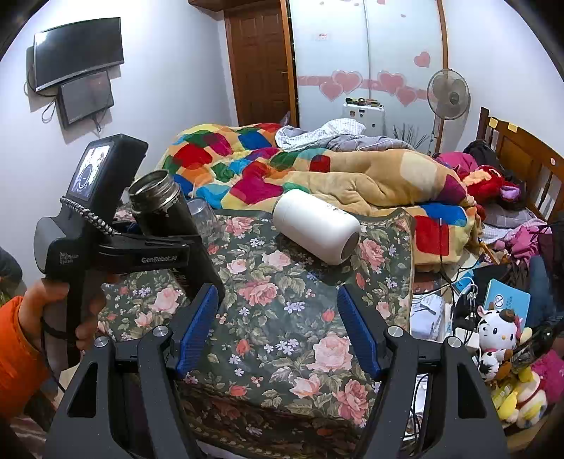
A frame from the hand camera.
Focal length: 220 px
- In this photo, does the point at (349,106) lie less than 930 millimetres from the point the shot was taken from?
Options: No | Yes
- No
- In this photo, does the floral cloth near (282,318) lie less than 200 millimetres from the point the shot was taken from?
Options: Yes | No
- No
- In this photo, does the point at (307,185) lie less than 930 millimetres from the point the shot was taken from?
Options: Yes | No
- Yes
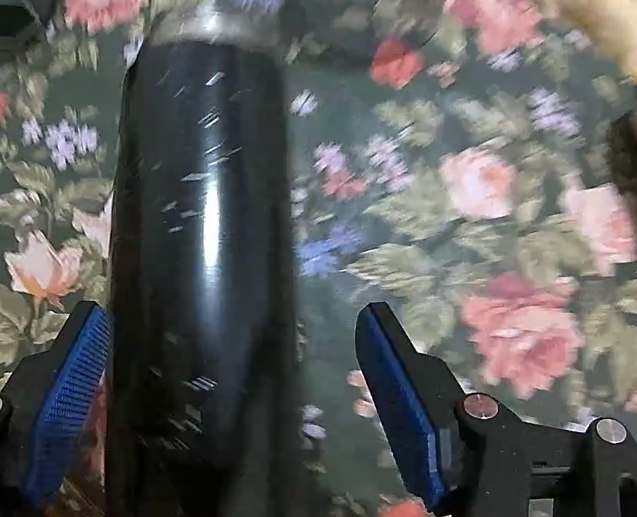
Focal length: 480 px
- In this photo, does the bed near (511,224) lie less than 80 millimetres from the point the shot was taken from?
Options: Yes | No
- No
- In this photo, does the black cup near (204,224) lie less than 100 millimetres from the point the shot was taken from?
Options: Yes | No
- No
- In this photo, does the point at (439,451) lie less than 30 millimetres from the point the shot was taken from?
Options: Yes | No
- No
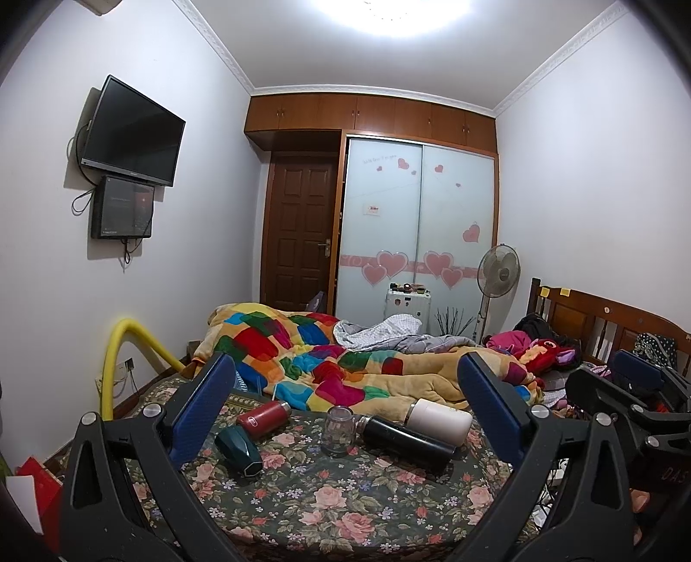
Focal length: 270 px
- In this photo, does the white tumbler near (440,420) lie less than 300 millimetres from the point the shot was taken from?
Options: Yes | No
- No
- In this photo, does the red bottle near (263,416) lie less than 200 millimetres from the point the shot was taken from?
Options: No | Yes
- No
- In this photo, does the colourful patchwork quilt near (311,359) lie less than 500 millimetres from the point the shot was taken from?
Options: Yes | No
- No
